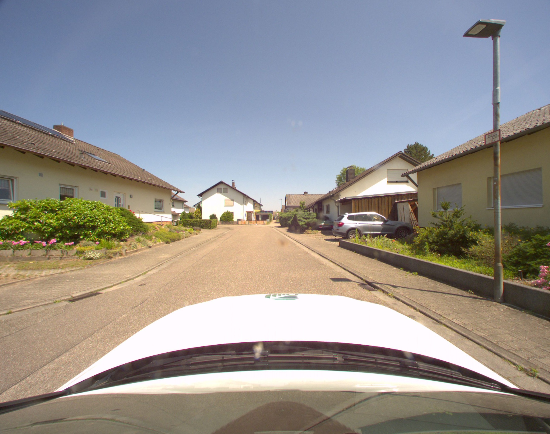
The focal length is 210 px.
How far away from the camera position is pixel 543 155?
6293mm

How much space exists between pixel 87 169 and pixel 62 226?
18.7 ft

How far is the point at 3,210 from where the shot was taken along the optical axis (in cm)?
823

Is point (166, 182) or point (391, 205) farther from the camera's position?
point (166, 182)

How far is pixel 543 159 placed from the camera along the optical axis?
629 centimetres

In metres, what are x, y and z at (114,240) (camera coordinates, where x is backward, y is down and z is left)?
(-9.24, 1.11, 7.37)

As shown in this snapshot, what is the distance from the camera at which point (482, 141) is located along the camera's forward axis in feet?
12.3

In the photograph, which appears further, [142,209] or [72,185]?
[142,209]

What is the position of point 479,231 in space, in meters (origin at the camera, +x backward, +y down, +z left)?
(-6.19, 0.46, -6.03)

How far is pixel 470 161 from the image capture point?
8726mm

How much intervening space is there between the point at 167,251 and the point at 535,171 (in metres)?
14.2

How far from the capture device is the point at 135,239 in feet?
33.9

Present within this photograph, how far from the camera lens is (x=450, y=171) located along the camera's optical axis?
9.77m

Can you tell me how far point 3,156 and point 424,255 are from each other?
53.2 feet

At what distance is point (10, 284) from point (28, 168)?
734 cm

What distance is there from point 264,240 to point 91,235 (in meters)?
8.55

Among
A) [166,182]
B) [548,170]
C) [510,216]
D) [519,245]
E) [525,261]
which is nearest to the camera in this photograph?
[525,261]

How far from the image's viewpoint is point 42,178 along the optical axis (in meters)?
9.56

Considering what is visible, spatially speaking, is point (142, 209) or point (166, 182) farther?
point (166, 182)

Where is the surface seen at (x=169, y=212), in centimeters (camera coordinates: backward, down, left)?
(-2020, -30, 1078)

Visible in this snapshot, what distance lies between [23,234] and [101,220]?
7.20 ft

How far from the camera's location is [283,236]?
16.9 m

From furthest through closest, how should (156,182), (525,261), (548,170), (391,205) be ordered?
(156,182), (391,205), (548,170), (525,261)
